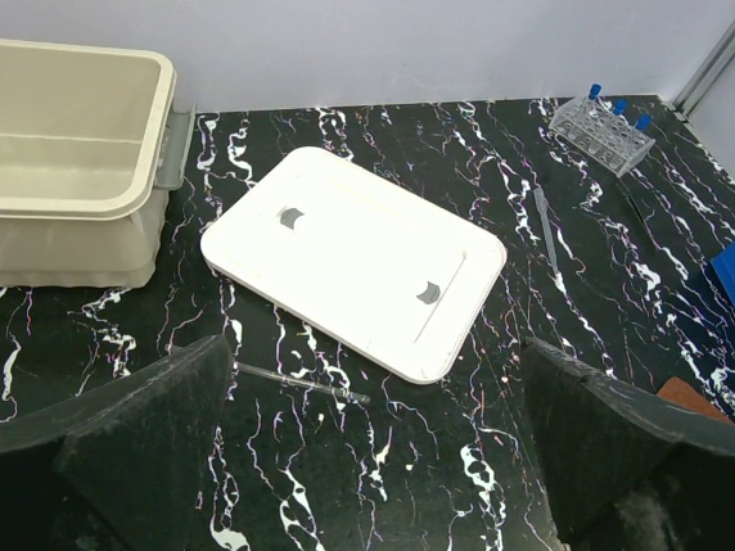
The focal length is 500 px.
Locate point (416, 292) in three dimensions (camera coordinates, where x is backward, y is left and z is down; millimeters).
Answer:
(-546, -54, 18)

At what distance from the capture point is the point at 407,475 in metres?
0.435

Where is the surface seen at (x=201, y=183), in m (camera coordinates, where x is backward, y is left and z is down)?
(-0.604, 0.199, -0.111)

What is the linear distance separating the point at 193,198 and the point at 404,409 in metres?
0.342

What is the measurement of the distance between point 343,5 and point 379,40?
0.069 m

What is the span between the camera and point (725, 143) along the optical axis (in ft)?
2.721

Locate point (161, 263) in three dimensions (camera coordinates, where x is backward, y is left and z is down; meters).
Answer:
(-0.531, 0.217, -0.012)

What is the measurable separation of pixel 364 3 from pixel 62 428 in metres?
0.642

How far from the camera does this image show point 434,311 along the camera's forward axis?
0.534 m

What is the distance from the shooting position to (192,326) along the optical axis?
49.1 cm

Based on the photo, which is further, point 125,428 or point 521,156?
point 521,156

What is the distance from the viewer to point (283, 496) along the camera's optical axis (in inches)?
16.25

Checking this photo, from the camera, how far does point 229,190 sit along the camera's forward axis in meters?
0.603

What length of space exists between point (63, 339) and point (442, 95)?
0.591m

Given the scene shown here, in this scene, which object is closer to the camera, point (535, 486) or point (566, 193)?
point (535, 486)

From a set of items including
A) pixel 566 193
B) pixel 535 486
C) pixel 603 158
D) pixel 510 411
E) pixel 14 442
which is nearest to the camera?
pixel 14 442

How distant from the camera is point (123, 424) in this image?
0.293 ft

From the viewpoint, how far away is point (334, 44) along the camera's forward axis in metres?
0.646

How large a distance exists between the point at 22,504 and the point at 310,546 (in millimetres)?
379

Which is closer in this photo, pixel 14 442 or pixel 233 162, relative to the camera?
pixel 14 442

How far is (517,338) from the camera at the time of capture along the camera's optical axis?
0.533 meters

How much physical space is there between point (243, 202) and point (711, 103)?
812 mm

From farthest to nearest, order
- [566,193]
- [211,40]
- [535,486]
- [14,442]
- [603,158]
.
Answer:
[603,158] → [566,193] → [211,40] → [535,486] → [14,442]
